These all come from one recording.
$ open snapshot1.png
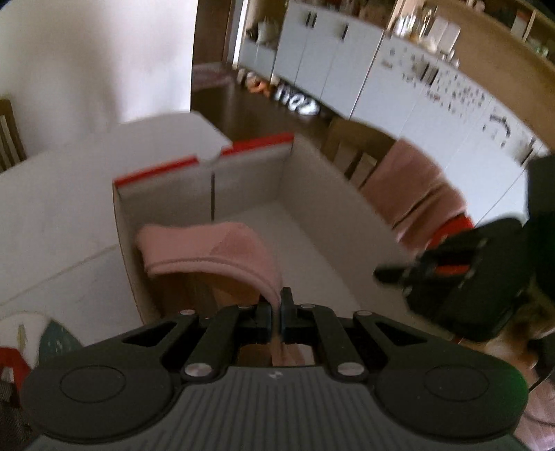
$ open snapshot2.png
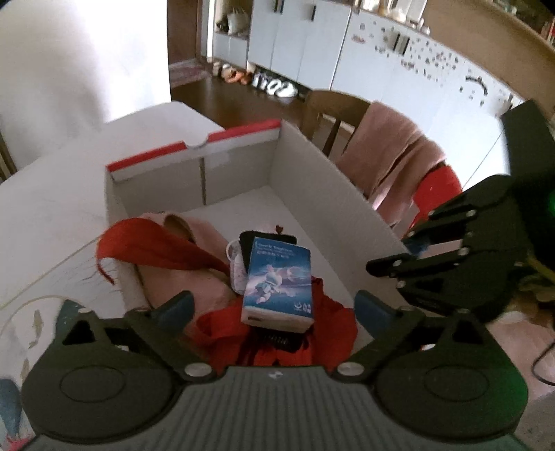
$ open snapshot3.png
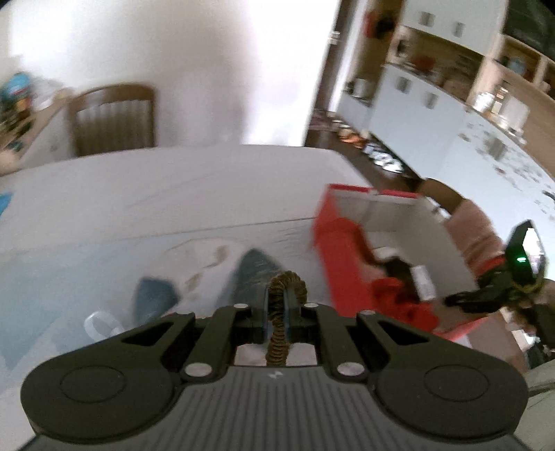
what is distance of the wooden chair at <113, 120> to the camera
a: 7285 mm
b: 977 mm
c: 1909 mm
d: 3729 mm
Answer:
b: 977 mm
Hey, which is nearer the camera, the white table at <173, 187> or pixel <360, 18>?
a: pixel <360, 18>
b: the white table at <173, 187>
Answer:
b: the white table at <173, 187>
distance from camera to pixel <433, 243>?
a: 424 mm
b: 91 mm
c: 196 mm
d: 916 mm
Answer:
a: 424 mm
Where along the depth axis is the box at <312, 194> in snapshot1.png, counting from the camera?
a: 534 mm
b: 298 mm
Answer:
b: 298 mm
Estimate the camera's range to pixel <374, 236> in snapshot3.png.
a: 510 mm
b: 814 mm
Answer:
a: 510 mm
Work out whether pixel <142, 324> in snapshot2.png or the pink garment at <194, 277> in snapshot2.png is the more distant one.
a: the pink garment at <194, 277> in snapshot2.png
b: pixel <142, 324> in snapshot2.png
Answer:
a: the pink garment at <194, 277> in snapshot2.png
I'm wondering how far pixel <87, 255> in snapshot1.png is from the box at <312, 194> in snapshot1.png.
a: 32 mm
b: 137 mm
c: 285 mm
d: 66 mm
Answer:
c: 285 mm
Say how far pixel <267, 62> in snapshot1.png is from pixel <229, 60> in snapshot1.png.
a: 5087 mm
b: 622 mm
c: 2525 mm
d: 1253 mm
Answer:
b: 622 mm
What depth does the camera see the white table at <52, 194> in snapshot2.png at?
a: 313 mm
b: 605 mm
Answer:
a: 313 mm
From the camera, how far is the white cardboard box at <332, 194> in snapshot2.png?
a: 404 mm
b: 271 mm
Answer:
b: 271 mm
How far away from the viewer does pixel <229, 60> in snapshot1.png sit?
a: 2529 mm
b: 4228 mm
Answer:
a: 2529 mm
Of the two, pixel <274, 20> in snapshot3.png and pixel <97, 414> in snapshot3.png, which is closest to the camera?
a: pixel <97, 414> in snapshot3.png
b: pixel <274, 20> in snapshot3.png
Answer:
a: pixel <97, 414> in snapshot3.png
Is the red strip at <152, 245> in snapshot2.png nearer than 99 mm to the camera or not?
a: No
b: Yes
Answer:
a: No
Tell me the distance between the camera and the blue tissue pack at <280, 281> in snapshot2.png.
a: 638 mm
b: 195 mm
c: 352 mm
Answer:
b: 195 mm
